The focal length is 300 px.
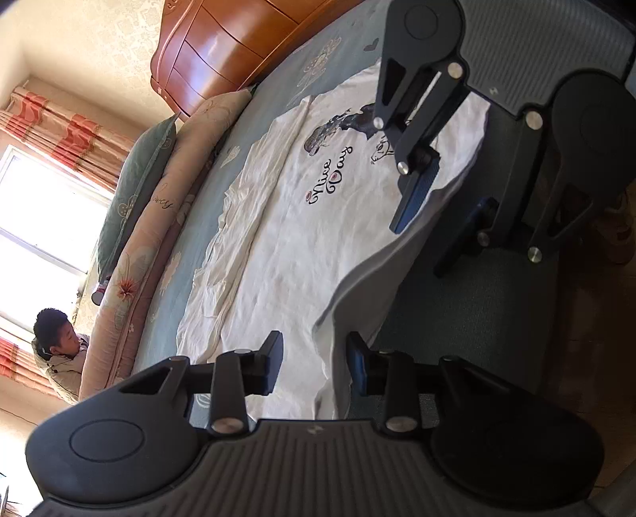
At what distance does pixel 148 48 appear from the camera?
1169 millimetres

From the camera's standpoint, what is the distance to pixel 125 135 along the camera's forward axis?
79.08 inches

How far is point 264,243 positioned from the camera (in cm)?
37.0

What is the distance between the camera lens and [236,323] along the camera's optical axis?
1.134 feet

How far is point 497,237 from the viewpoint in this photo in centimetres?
10.1

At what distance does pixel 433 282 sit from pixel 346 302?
2.83 inches

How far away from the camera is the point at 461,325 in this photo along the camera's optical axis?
0.494 feet

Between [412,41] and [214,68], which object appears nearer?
[412,41]

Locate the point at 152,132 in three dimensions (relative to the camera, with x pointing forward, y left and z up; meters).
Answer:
(0.951, 0.639, 0.536)

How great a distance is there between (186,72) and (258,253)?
56.63 inches

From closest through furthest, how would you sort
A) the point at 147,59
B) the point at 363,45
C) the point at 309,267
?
the point at 309,267, the point at 363,45, the point at 147,59

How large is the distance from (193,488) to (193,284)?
21.55 inches

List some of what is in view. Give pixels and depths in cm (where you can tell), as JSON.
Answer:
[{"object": "wide bed", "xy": [274, 92]}, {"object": "polished wooden headboard", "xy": [223, 52], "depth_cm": 99.2}, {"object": "white T-shirt", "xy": [302, 255], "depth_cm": 29.1}]

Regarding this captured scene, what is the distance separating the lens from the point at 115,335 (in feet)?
2.76

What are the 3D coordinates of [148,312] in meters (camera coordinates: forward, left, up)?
(0.925, 0.593, -0.156)

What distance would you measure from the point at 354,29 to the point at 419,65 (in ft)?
1.98

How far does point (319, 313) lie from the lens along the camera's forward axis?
0.791ft

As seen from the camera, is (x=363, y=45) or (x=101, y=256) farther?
(x=101, y=256)
